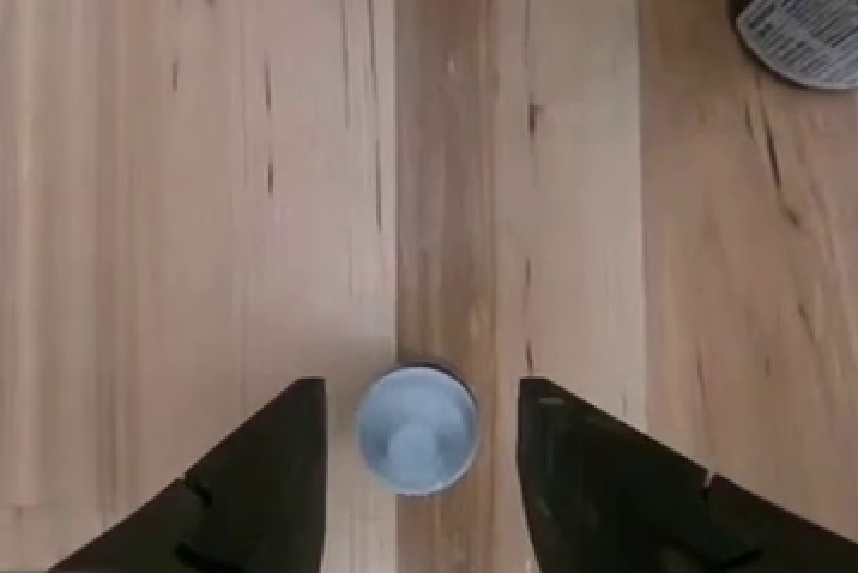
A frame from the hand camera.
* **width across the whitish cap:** 1.7 centimeters.
